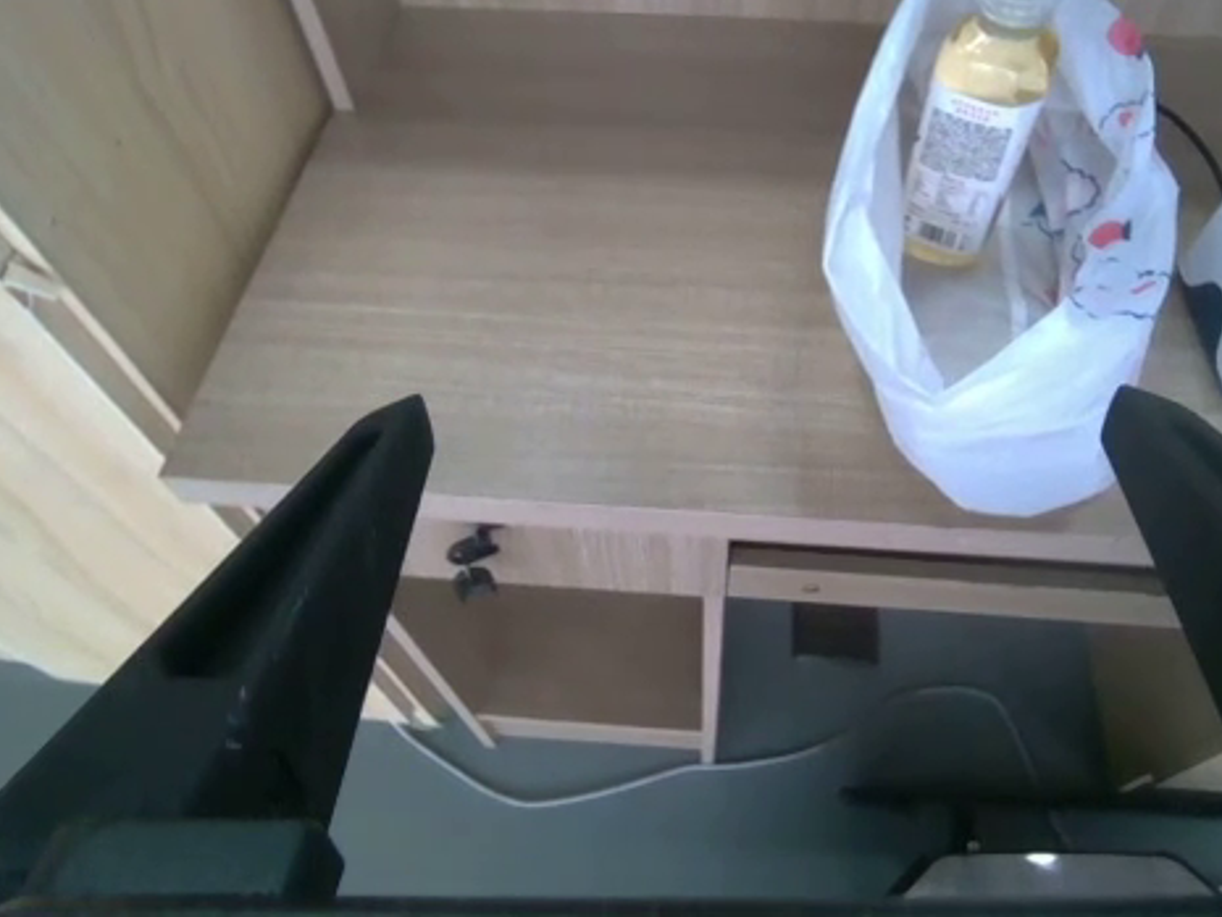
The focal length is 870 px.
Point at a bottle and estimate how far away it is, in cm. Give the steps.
Pixel: (989, 85)
Opposite edges: (929, 100), (1030, 126)
Apparent size = √((1030 - 929)² + (126 - 100)²) = 104 px
Real size ≈ 5.7 cm
Distance = focal length · real size / apparent size = 870 · 5.7 / 104 = 47.7 cm
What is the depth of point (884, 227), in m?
0.461
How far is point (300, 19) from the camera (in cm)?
59.9
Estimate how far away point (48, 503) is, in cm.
63.0
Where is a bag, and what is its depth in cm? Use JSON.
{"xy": [973, 337], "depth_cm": 53.3}
